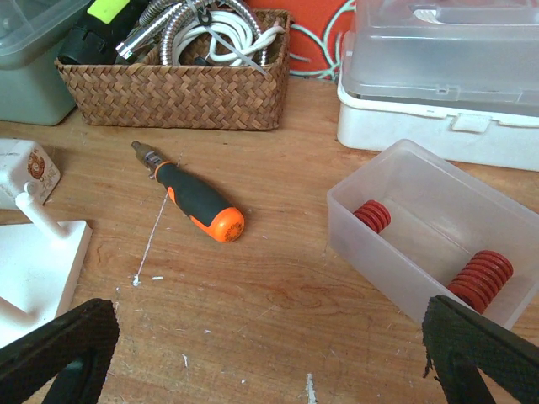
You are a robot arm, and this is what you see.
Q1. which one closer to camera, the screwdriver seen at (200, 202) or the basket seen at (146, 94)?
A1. screwdriver

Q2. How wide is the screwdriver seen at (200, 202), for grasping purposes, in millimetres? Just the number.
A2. 31

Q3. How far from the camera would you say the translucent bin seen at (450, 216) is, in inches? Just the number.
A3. 11.8

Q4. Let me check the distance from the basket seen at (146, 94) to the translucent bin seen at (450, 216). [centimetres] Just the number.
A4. 34.7

